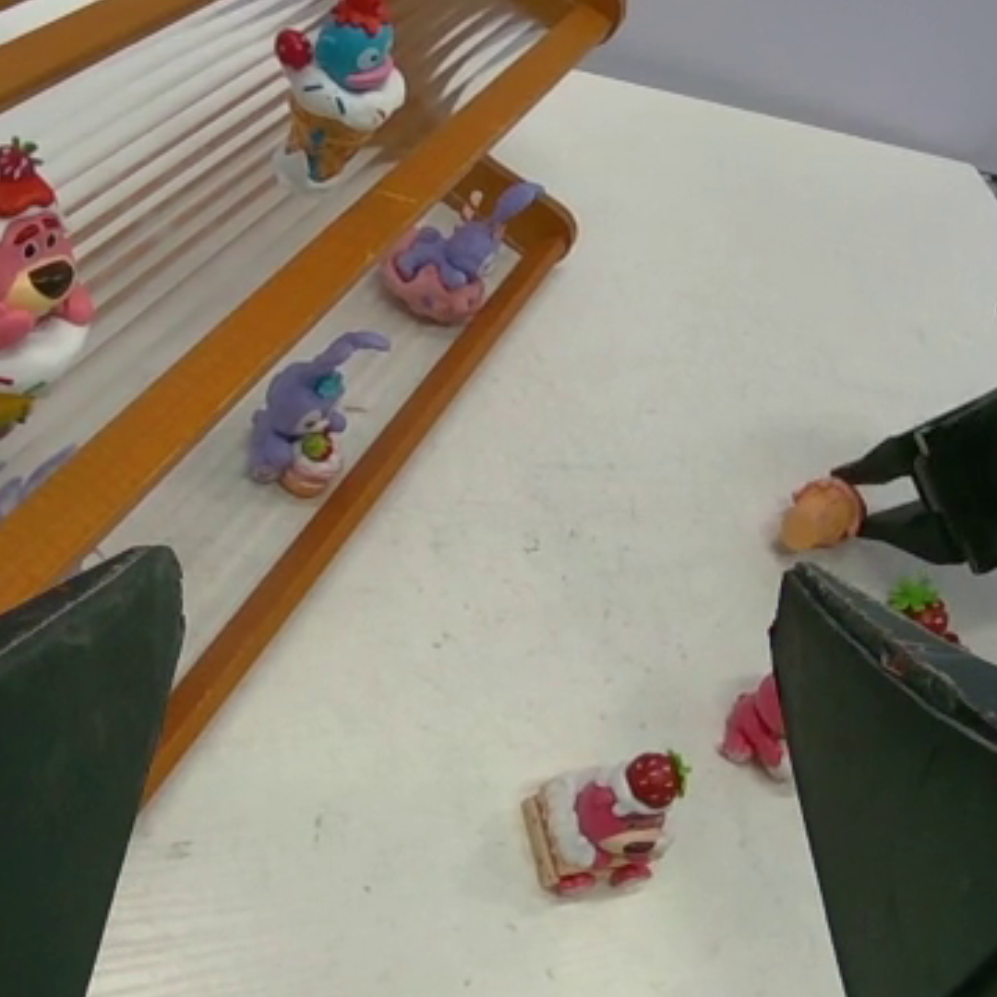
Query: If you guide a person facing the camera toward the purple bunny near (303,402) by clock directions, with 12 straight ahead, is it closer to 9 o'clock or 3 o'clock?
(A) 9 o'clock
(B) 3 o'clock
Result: (B)
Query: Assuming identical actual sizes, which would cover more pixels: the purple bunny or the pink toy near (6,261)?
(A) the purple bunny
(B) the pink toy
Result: (B)
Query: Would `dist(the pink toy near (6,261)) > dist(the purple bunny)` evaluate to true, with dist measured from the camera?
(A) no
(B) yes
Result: (A)
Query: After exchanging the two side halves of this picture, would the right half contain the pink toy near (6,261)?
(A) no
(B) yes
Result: (B)
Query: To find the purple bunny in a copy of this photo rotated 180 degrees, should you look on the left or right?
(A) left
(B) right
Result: (B)
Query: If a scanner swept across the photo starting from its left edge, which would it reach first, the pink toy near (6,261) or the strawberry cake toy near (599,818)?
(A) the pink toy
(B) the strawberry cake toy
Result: (A)
